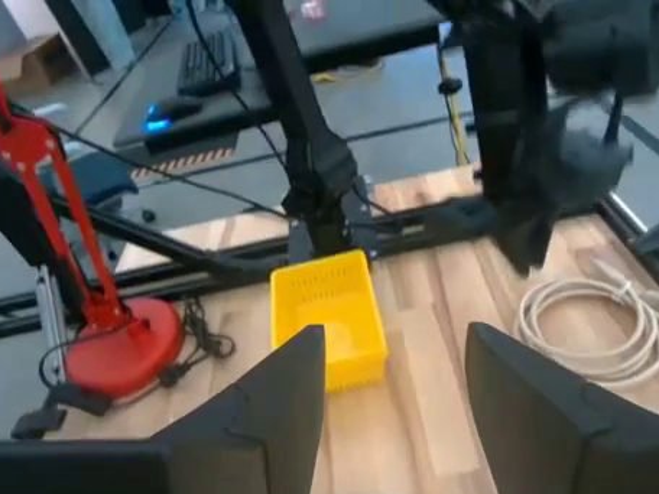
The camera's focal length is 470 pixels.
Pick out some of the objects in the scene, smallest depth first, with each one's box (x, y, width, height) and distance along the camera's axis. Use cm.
1. yellow plastic basket: [270, 250, 117, 143]; 58.5 cm
2. black computer mouse: [147, 95, 55, 26]; 103.5 cm
3. black keyboard: [178, 30, 62, 67]; 112.2 cm
4. blue office chair: [38, 152, 118, 109]; 197.3 cm

